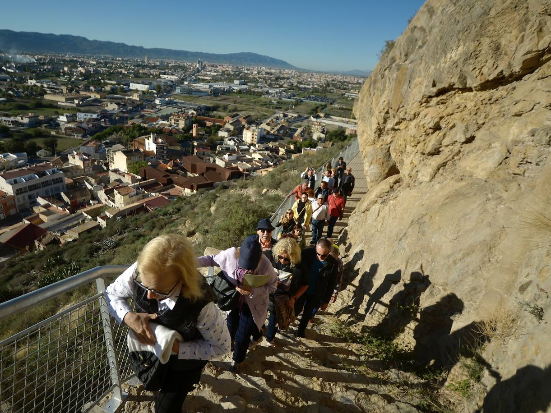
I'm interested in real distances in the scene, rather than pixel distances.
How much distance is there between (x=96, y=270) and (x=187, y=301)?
0.91 metres

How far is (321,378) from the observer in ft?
10.7

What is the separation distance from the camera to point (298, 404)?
9.40 feet

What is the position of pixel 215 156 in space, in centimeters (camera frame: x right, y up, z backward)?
(-947, 794, -4787)

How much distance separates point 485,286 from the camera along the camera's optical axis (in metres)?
3.59

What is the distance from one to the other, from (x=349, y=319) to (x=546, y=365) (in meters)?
2.87

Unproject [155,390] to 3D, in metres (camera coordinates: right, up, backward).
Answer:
(-0.74, -1.13, -1.86)

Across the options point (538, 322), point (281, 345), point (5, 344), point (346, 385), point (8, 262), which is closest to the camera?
point (5, 344)

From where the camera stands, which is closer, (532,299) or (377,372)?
(532,299)

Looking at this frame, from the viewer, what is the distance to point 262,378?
3.10 meters

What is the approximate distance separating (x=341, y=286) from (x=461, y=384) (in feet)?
8.51

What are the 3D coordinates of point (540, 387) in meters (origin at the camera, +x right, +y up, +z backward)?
(2.00, -1.37, -2.30)

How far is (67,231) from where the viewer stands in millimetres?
24591

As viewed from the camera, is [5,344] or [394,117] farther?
[394,117]

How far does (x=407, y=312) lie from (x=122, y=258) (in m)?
11.8

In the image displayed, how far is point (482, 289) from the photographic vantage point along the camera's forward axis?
362cm

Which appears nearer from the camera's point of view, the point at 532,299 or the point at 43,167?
the point at 532,299

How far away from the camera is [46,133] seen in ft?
190

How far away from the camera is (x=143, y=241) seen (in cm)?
1554

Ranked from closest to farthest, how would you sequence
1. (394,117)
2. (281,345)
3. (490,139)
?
(281,345) → (490,139) → (394,117)

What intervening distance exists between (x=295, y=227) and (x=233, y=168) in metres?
33.2

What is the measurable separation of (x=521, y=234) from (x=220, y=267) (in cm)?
339

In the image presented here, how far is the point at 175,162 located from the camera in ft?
135
